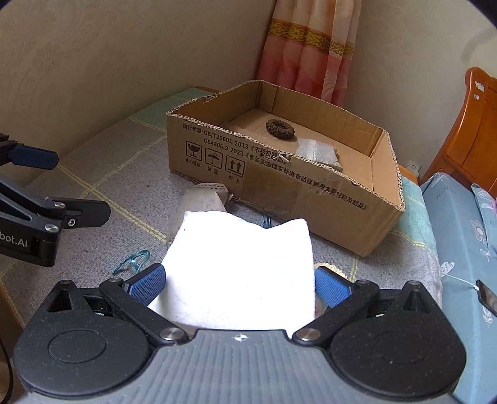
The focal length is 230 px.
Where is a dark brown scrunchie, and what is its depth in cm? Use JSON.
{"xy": [278, 128], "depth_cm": 32.7}
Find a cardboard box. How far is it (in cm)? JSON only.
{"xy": [220, 139], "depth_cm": 20.5}
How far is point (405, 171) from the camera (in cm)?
39.2
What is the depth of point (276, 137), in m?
0.34
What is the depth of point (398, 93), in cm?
83.3
